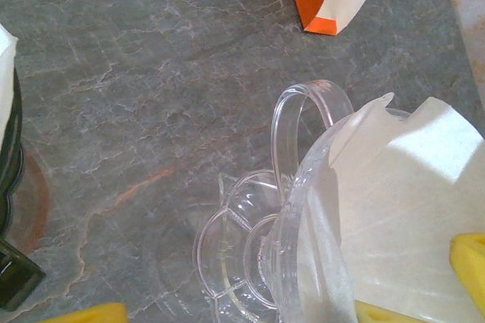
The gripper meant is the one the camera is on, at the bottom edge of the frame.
**Question:** Does the TCP fall short of the filter at column 409, row 214 after 99 mm along its heading?
**Answer:** no

**Question:** Figure out whether the filter at column 409, row 214 lies left or right of the hand. Tell me briefly.
**Answer:** Going by the photo, right.

**Question:** As viewed from the wrist camera, by how much is the filter at column 409, row 214 above or below the gripper's line? Tell me briefly.
**Answer:** 8 mm up in the tool frame.

